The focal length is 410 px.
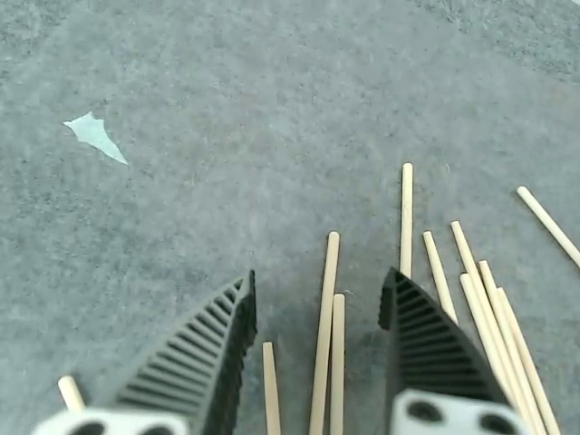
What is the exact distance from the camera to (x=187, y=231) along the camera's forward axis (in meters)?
0.167

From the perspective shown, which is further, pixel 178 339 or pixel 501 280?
pixel 501 280

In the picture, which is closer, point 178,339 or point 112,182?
point 178,339

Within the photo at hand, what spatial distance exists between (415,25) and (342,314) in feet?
0.533

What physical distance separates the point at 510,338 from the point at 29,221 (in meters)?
0.210

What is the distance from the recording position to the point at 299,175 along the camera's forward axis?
18.7 centimetres

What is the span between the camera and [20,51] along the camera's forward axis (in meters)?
0.168

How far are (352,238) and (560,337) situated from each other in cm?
12.1

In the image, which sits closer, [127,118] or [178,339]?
[178,339]

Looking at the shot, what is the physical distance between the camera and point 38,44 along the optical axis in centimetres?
17.0

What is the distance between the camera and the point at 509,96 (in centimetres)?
23.1

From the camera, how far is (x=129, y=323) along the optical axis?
15.4cm

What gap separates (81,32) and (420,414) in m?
0.188

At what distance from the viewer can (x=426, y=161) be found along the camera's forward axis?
20.8 centimetres

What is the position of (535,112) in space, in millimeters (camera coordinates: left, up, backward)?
(-143, 57, -233)

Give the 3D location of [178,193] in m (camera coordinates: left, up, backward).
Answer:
(0.043, 0.009, -0.170)

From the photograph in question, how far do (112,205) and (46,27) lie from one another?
3.24 inches

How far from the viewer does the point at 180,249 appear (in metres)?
0.165

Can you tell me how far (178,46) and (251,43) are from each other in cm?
3.5

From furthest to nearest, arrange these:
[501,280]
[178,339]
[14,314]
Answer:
[501,280]
[14,314]
[178,339]

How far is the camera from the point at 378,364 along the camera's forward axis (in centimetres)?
17.8

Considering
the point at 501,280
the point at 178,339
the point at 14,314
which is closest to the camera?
the point at 178,339

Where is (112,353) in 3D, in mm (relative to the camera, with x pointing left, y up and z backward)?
(62, -51, -152)
